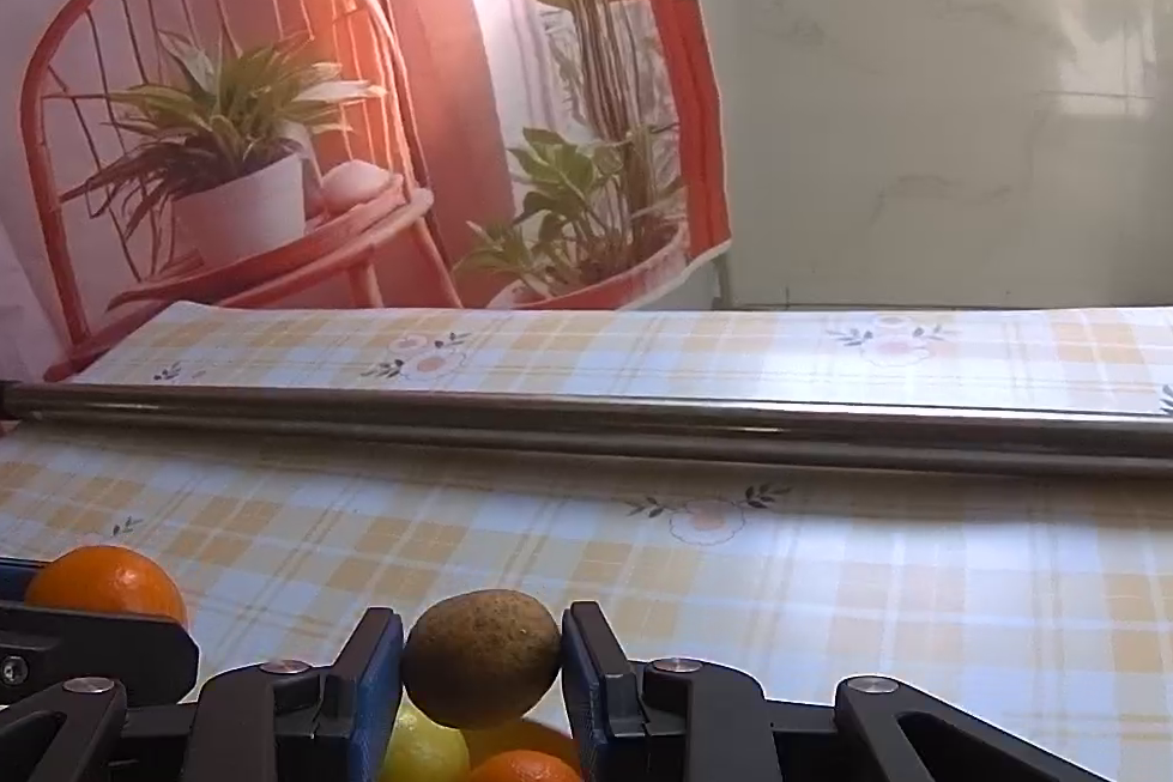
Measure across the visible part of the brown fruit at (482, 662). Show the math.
Physical span ~ 2.3 cm
Edges: (474, 592), (491, 728)
Apparent span = sqrt((491 - 474)**2 + (728 - 592)**2) = 137 px
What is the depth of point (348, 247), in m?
0.935
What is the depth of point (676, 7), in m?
1.108
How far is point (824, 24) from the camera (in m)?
1.196
